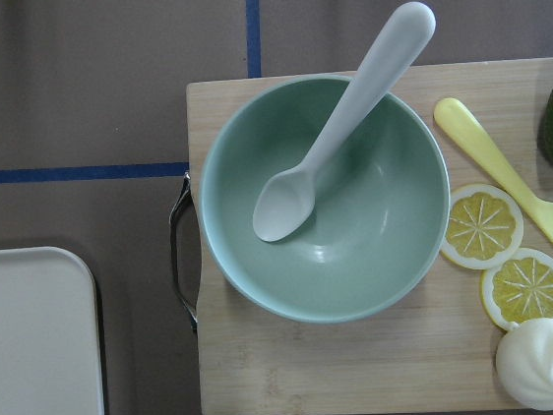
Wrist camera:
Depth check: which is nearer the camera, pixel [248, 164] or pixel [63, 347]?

Pixel [248, 164] is closer.

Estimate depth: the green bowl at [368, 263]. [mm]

Depth: 279 mm.

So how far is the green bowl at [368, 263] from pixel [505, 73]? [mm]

The distance is about 166 mm.

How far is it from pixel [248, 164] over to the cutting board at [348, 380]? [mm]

The distance is about 164 mm.

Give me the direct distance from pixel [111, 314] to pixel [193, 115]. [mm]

About 160 mm.

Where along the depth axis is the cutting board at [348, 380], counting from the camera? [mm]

Around 315 mm.

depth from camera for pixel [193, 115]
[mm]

Somewhere near 326 mm.

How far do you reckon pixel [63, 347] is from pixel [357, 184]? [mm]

Straight line: 249 mm.

